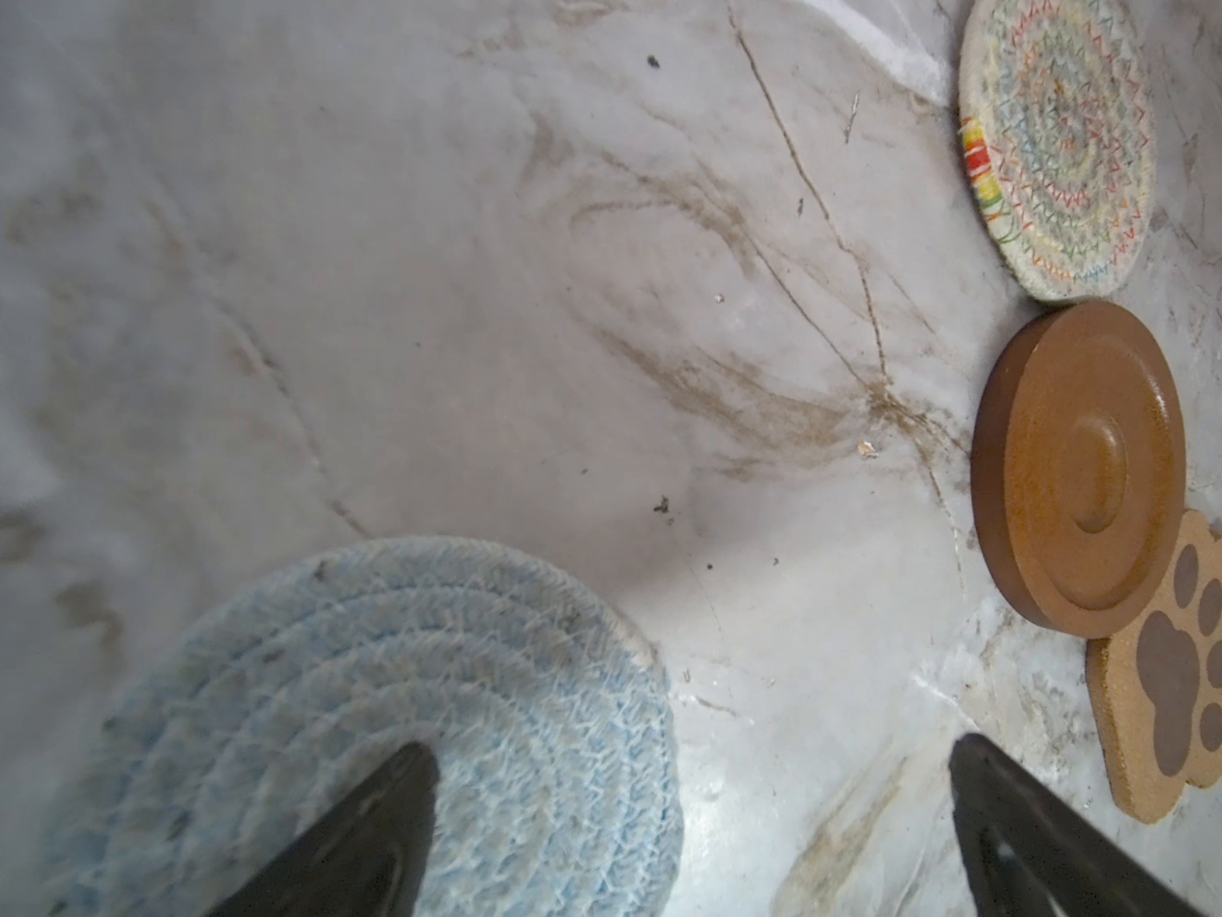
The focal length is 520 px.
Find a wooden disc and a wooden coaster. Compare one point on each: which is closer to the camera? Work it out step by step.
Wooden disc: pixel (1079, 436), depth: about 18.6 cm
Wooden coaster: pixel (1167, 675), depth: about 21.4 cm
Depths: 18.6 < 21.4
Closer to the camera: wooden disc
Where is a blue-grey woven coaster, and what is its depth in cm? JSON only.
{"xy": [447, 643], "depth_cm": 9.9}
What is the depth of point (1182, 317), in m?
0.226
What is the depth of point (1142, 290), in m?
0.213
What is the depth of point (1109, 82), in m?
0.190
